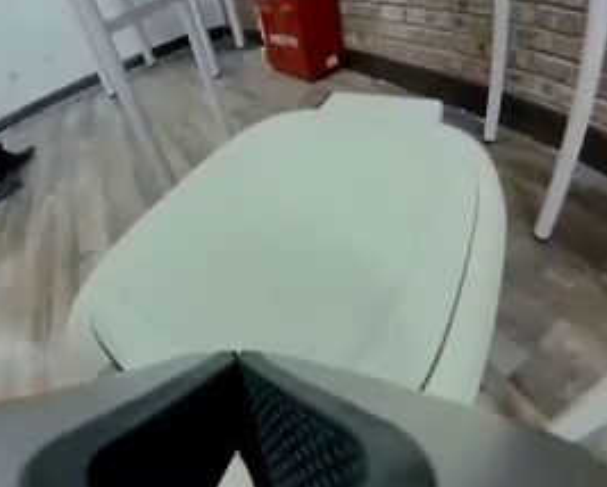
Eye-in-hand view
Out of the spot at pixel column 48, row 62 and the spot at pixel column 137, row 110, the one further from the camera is the spot at pixel column 48, row 62.
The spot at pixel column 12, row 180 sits 1.193 meters from the camera.
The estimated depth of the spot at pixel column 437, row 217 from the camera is 0.184 meters.
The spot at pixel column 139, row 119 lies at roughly 0.517 meters from the camera.
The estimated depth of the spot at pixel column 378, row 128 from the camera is 0.240 meters.
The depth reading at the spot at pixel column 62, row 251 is 0.831 meters.
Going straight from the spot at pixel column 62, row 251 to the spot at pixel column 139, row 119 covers 0.569 meters.
